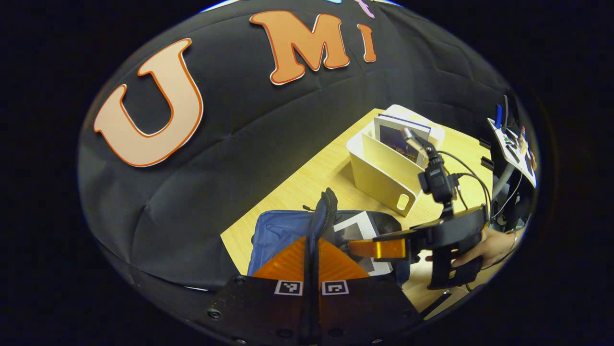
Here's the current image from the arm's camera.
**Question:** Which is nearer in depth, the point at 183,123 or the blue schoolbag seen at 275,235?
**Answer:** The point at 183,123

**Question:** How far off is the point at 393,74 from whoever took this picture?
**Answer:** 71.9 cm

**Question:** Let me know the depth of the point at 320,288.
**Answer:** 6.2 cm

